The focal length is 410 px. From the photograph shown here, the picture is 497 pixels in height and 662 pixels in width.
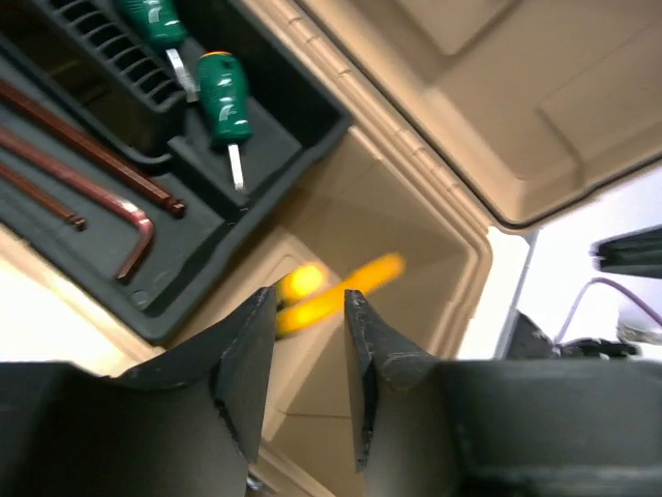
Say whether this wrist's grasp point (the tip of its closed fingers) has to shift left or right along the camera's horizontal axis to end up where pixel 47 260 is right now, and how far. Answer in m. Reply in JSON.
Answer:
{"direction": "left", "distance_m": 0.110}

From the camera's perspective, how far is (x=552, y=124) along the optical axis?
0.284m

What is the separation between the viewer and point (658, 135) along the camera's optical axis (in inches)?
9.76

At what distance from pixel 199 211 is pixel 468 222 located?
196mm

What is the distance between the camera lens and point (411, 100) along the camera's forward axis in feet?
0.978

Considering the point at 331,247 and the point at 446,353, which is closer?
the point at 446,353

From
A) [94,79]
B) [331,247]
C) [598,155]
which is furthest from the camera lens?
[331,247]

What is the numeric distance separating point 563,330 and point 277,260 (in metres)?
0.497

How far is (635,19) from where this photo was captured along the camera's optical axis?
22.6 centimetres

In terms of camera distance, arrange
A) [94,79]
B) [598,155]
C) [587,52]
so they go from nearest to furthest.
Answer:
[94,79] < [587,52] < [598,155]

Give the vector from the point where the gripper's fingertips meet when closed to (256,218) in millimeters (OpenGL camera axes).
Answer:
(-31, 35, -72)

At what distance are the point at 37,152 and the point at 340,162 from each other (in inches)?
7.81

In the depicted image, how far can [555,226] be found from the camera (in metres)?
0.691

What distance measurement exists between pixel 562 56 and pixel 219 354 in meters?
0.283

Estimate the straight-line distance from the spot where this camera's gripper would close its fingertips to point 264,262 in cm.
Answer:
26.1

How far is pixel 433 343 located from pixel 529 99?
7.15 inches

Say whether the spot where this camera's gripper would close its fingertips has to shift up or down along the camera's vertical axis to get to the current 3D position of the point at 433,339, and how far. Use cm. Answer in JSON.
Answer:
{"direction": "down", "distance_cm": 4.2}

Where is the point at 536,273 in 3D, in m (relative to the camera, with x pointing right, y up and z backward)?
(0.342, -0.034, -0.648)

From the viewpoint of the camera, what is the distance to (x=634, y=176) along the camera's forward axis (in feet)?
0.845

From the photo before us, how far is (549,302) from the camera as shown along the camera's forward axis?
0.642 m

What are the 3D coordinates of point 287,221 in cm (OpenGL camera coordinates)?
(-3.6, 3.1, -40.8)

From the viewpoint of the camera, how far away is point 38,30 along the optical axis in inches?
8.10

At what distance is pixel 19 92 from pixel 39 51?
0.086 feet

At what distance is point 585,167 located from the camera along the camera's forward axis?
28.4 cm

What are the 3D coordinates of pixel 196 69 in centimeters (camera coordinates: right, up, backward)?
(-8.8, 12.7, -28.0)

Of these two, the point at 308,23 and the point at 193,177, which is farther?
the point at 308,23

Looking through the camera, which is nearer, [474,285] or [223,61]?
[223,61]
